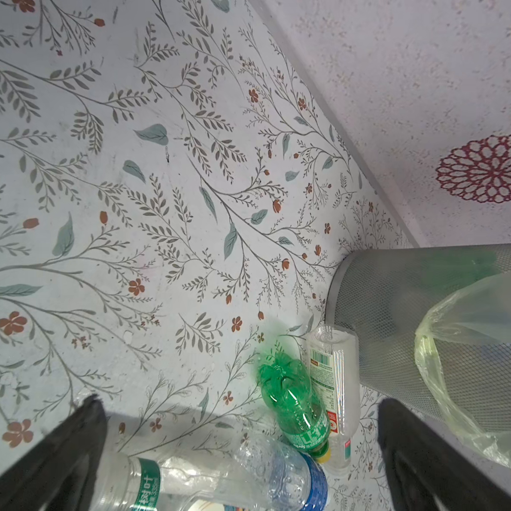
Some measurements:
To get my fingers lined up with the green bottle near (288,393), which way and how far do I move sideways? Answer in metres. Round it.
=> 0.05 metres right
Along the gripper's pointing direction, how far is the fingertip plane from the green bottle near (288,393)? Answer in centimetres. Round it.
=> 16 centimetres
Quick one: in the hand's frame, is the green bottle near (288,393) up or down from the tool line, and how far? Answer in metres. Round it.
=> 0.19 metres down
